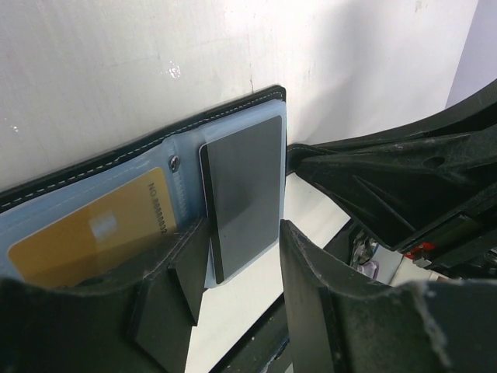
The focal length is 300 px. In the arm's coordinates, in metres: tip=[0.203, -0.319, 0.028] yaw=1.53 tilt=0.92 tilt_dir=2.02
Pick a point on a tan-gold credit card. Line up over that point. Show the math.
Tan-gold credit card: at (123, 223)
Spot straight below the gripper: (227, 213)
Gap right in the image: about -0.051 m
Gap up in the image: about 0.020 m (measured parallel to the ground, though from here the point appears below the landing spot)
Image right, in the arm's axes = (cos(yaw), sin(yaw)) = (cos(1.53), sin(1.53)) = (0.041, 0.999)
Image up, in the arm's axes = (-sin(yaw), cos(yaw)) = (-0.999, 0.041)
Move = gap right * image right + gap up * image up = -0.051 * (0.041, 0.999) + 0.020 * (-0.999, 0.041) = (-0.022, -0.050) m
Goal = tip + move = (0.203, -0.319) + (-0.022, -0.050) = (0.181, -0.369) m
Length of the move = sqrt((-0.022)^2 + (-0.050)^2) = 0.055 m
Lined up to begin with (within 0.02 m)? 0.055 >= 0.02, so no
